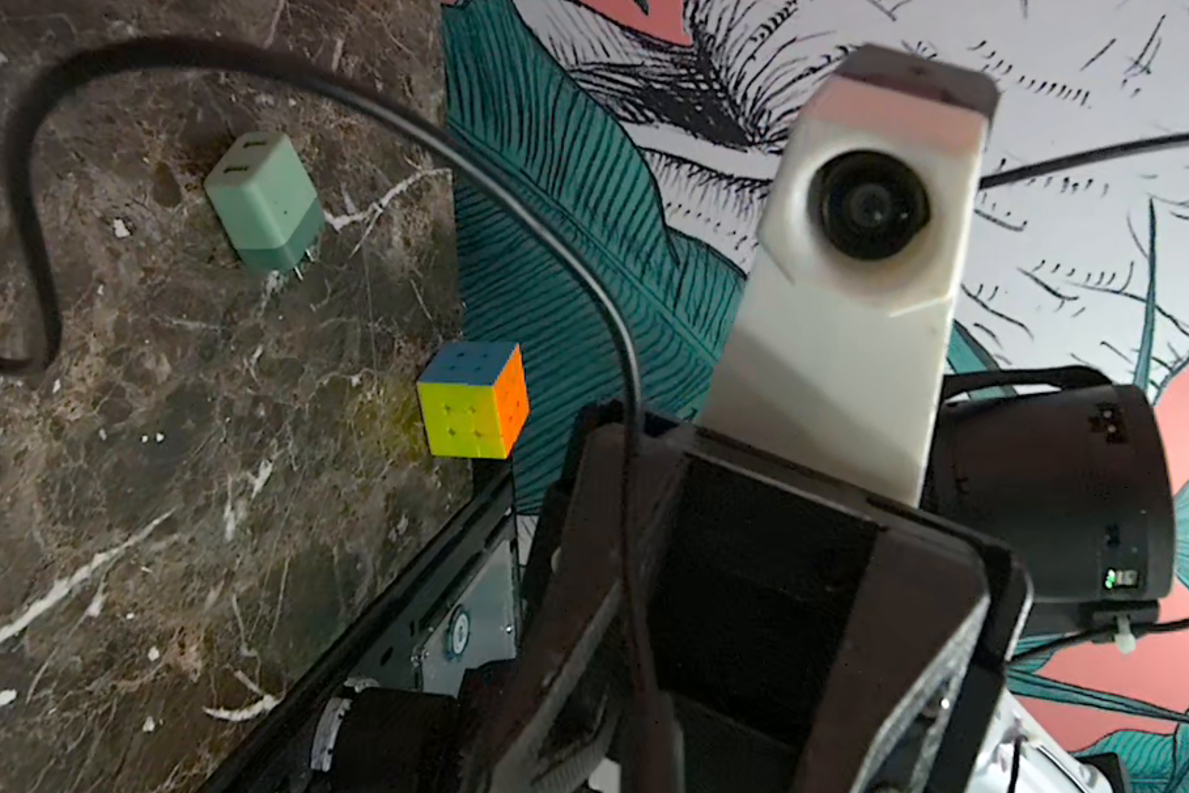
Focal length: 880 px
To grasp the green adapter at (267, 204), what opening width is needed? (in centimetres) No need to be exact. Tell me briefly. About 4cm.
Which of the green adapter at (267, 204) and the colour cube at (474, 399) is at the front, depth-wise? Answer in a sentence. It looks like the green adapter is nearer.
